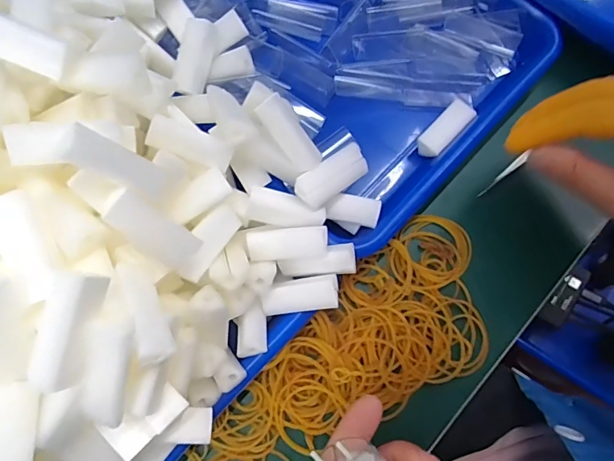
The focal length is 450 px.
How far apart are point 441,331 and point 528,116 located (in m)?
0.14

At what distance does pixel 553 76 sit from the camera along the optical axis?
365mm

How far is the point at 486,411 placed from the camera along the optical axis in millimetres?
417

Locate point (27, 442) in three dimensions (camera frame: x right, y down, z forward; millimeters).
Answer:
(-107, 81, 173)

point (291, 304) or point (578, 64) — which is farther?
point (578, 64)

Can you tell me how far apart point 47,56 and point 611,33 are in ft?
1.21

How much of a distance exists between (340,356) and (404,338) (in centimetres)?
4.3

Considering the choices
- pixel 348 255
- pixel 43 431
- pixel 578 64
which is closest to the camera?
pixel 43 431

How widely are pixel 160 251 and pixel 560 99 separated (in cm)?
23.2

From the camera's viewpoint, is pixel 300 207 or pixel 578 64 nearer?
pixel 300 207

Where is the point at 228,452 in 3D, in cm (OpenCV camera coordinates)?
(-4.7, 13.3, 27.0)

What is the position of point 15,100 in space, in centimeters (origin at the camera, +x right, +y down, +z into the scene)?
(-12.9, -5.8, 20.0)

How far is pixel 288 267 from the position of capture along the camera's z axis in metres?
0.27

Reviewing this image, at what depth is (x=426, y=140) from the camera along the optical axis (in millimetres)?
316

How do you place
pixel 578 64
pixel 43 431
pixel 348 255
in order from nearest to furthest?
pixel 43 431, pixel 348 255, pixel 578 64

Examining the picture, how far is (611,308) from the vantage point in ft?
1.68

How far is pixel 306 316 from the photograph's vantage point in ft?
0.91

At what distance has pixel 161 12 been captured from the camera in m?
0.29

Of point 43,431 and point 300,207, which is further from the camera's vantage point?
point 300,207

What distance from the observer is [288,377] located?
0.28m

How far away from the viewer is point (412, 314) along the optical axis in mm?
295

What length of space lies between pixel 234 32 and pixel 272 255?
15.2 centimetres

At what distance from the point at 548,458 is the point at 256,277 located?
12.31 inches
